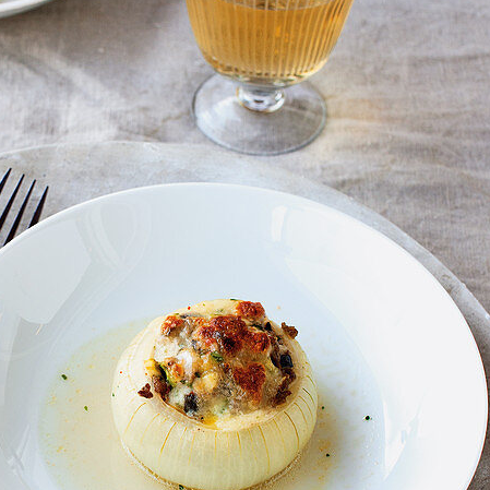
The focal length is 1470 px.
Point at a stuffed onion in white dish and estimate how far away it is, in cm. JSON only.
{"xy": [215, 396], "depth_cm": 56.9}
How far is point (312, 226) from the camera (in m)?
0.630
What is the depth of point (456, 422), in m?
0.563
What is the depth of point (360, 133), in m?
0.796
